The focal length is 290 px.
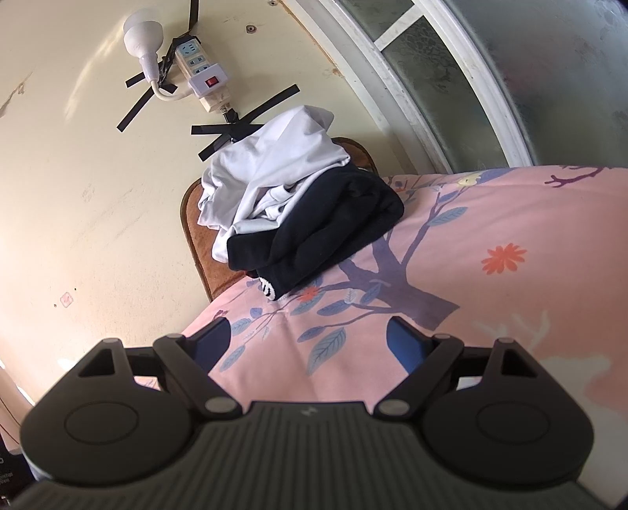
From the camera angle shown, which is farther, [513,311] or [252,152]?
[252,152]

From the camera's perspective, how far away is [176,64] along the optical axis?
43.6cm

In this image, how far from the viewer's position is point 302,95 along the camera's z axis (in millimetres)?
529

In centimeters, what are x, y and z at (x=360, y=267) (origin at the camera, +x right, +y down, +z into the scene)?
(5.5, 1.9, 29.1)

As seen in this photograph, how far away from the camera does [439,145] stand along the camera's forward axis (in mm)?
508

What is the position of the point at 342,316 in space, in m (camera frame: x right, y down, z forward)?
(0.030, 0.055, 0.234)

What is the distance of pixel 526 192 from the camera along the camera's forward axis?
0.204m

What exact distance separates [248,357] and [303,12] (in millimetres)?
637

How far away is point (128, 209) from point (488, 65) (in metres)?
0.633

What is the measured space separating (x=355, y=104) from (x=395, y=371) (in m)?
0.556

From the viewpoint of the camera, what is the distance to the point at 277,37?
19.60 inches

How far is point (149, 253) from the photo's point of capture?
1.633 ft

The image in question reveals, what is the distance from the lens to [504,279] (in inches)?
5.93

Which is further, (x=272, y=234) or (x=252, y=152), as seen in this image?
(x=252, y=152)

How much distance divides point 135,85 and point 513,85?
2.120ft

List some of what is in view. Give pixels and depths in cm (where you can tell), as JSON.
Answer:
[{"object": "frosted window", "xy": [451, 78]}, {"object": "whole power strip", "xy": [199, 75], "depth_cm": 41.3}, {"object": "white garment", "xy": [271, 172], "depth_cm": 32.4}, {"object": "white bulb", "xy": [142, 31], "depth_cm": 35.1}]

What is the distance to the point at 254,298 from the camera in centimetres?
39.5

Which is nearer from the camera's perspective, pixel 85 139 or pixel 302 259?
pixel 302 259
